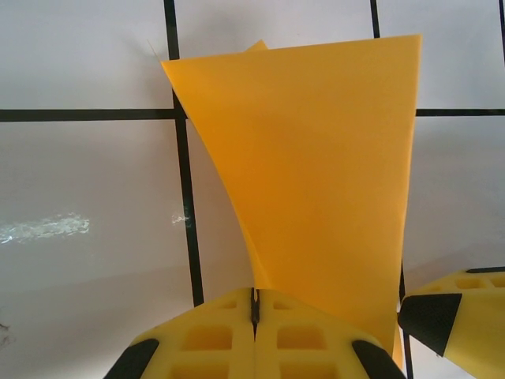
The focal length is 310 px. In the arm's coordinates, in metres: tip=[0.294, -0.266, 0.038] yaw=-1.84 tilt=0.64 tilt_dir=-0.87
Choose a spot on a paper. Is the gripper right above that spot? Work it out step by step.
Paper: at (316, 181)
Where the gripper would land: (225, 283)
Error right in the picture ~ 0.024 m
Error up in the picture ~ 0.038 m
Picture right, in the arm's axes = (cos(yaw), sin(yaw)) = (cos(-1.84), sin(-1.84)) = (-0.266, -0.964)
Picture up, in the arm's axes = (-sin(yaw), cos(yaw)) = (0.964, -0.266)
Move = error right * picture right + error up * picture up = 0.024 * (-0.266, -0.964) + 0.038 * (0.964, -0.266) = (0.030, -0.033) m
Goal = tip + move = (0.294, -0.266) + (0.030, -0.033) = (0.324, -0.299) m
Length of the move = sqrt(0.030**2 + (-0.033)**2) = 0.045 m
Lined up (within 0.02 m)? 0.045 >= 0.02, so no
